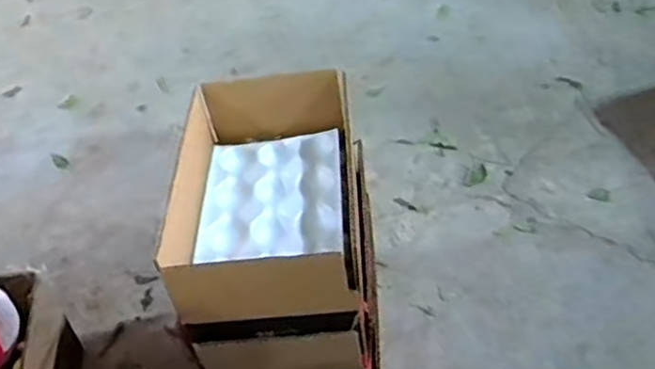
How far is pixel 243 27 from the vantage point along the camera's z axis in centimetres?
171.5

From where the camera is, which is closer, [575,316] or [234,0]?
[575,316]

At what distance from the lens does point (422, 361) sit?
3.395ft

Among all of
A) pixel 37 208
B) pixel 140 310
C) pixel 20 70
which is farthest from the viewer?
pixel 20 70

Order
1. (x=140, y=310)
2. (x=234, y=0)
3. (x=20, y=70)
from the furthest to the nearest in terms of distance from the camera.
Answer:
(x=234, y=0)
(x=20, y=70)
(x=140, y=310)

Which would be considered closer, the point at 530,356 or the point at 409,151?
the point at 530,356

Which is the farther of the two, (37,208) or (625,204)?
(37,208)

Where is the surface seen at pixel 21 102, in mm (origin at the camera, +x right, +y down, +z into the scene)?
(-705, -189, 1587)

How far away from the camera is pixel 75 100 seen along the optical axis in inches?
61.75

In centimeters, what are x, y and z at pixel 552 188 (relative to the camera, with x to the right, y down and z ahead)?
(41.2, 0.8, 124.9)

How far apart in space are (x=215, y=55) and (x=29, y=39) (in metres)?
0.492

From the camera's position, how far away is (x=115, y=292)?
3.951 feet

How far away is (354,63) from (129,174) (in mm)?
575

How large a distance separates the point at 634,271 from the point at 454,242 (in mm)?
298

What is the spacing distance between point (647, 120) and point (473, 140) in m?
0.333

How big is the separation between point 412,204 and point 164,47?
78.2 cm

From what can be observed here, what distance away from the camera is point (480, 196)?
126.8cm

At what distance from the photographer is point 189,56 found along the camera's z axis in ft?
5.379

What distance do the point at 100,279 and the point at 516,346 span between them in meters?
0.730

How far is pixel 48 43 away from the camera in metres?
1.705

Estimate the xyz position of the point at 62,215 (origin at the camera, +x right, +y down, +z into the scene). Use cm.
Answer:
(-51.4, 5.9, 133.2)

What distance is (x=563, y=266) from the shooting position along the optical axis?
3.736 feet

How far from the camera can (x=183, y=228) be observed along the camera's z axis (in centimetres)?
75.4
